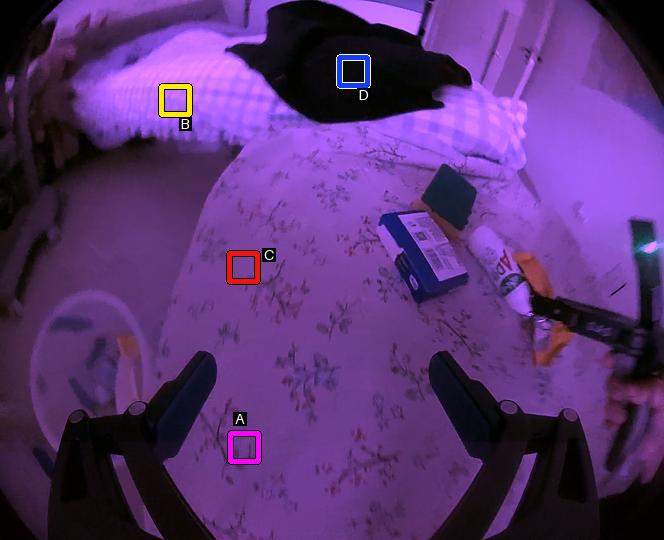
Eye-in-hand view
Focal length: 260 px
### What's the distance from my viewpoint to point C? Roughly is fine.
Approx. 21 centimetres.

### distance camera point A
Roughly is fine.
Approx. 13 centimetres.

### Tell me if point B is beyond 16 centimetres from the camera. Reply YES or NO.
YES.

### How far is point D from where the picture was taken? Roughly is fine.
Approx. 27 centimetres.

